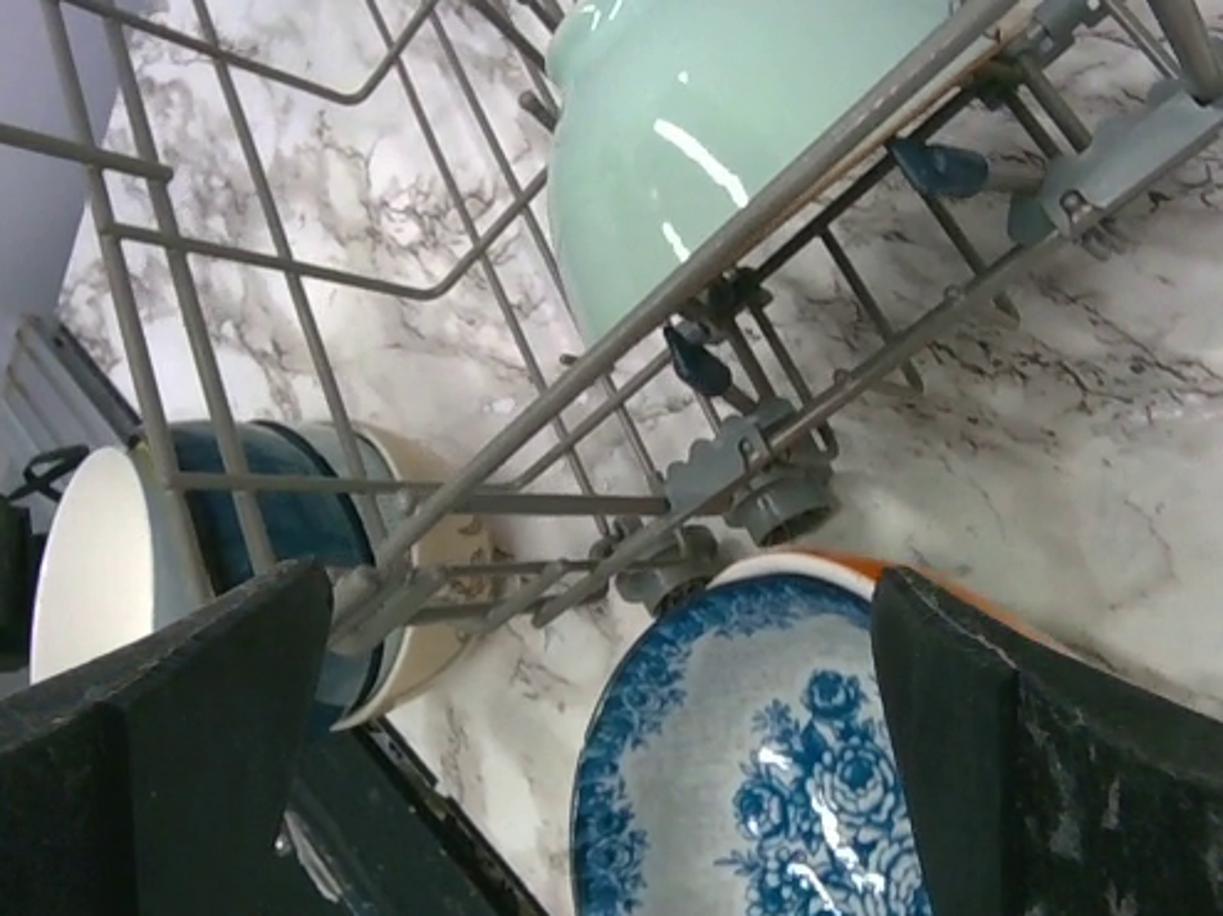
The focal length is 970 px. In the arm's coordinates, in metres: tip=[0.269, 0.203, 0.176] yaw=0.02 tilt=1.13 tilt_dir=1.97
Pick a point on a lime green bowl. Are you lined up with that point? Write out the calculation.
Lime green bowl: pixel (726, 40)
Going straight down, the gripper lands at: (816, 586)
Offset right in the picture ≈ 0.010 m (as if seen from straight overhead; perspective puts the point's pixel left of the landing spot)
Offset up in the picture ≈ 0.099 m
Picture right, in the arm's axes = (cos(yaw), sin(yaw)) = (cos(0.02), sin(0.02)) = (1.000, 0.020)
Picture up, in the arm's axes = (-sin(yaw), cos(yaw)) = (-0.020, 1.000)
Move = offset right × picture right + offset up × picture up = 0.010 × (1.000, 0.020) + 0.099 × (-0.020, 1.000) = (0.008, 0.099) m
New position = tip + move = (0.269, 0.203) + (0.008, 0.099) = (0.277, 0.302) m
Distance to move = √(0.008² + 0.099²) = 0.099 m
Lined up (within 0.02 m)? 0.099 ≥ 0.02, so no
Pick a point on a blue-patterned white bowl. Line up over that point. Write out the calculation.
Blue-patterned white bowl: pixel (753, 907)
Going straight down, the gripper lands at: (816, 586)
Offset right in the picture ≈ -0.041 m
Offset up in the picture ≈ -0.081 m
Picture right, in the arm's axes = (cos(yaw), sin(yaw)) = (cos(0.02), sin(0.02)) = (1.000, 0.020)
Picture up, in the arm's axes = (-sin(yaw), cos(yaw)) = (-0.020, 1.000)
Move = offset right × picture right + offset up × picture up = -0.041 × (1.000, 0.020) + (-0.081) × (-0.020, 1.000) = (-0.039, -0.082) m
New position = tip + move = (0.269, 0.203) + (-0.039, -0.082) = (0.230, 0.121) m
Distance to move = √((-0.039)² + (-0.082)²) = 0.091 m
Lined up before moving (within 0.02 m)? 0.091 ≥ 0.02, so no
